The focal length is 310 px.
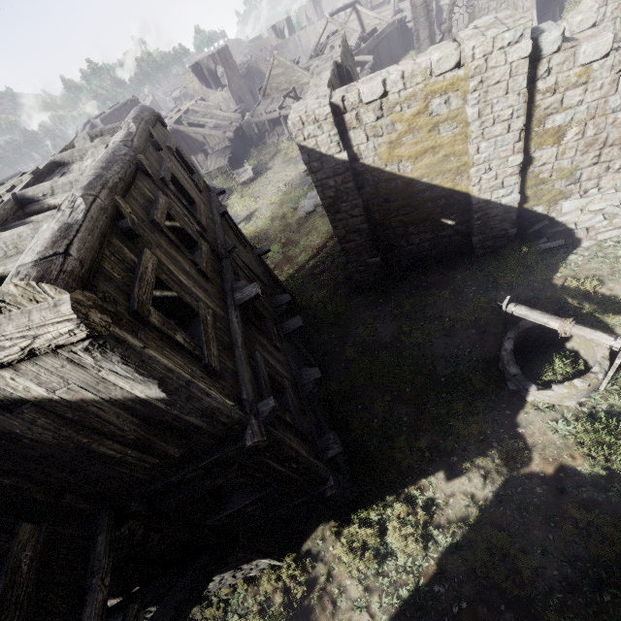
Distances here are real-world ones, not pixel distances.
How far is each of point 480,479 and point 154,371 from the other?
707 cm

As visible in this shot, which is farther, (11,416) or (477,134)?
(477,134)

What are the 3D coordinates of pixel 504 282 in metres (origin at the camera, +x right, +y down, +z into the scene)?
(6.36, -0.91, 10.20)

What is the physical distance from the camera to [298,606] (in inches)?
269

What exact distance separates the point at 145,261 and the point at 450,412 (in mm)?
7905

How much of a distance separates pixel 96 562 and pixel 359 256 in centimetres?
1114

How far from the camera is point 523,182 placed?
9.71 metres

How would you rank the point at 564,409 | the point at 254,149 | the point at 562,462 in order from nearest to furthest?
1. the point at 562,462
2. the point at 564,409
3. the point at 254,149

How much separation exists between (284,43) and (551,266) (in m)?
88.3

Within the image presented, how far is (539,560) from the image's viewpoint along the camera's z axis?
5.54 metres

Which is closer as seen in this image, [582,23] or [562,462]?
[562,462]

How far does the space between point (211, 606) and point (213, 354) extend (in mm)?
7520

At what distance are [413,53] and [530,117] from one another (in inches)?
1300

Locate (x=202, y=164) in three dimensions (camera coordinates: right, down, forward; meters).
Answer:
(-12.33, -16.64, 35.38)

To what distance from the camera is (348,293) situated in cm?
1441

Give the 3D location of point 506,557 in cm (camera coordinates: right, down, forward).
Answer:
(365, 460, 579)

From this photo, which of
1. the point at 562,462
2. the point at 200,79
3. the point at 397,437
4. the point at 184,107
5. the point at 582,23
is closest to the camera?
the point at 562,462

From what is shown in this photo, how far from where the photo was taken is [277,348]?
25.3 feet

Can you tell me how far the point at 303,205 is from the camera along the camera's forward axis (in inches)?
875

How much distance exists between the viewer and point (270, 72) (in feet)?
102

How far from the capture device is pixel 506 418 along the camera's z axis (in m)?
7.48

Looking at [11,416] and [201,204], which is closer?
[11,416]

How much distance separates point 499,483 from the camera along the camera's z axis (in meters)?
6.63
